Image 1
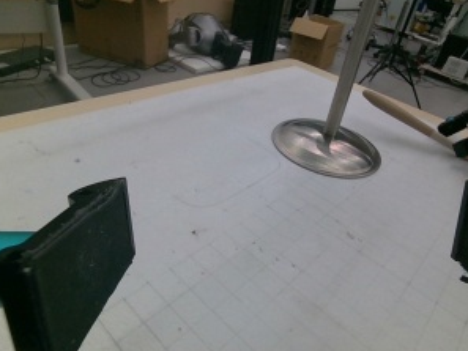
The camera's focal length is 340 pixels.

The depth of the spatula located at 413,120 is 21.4 inches.
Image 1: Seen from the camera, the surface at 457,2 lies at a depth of 123.3 inches.
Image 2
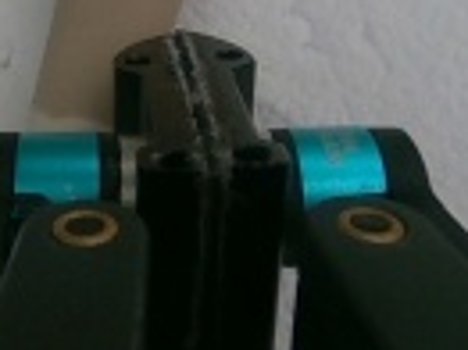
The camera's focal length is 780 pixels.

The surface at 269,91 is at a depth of 4.8 inches.
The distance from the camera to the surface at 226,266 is 3.1 inches.
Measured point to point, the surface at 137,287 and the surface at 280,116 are 2.5 inches apart.
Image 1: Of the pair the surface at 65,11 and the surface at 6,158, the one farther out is the surface at 65,11.
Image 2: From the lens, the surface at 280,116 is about 4.8 inches away.
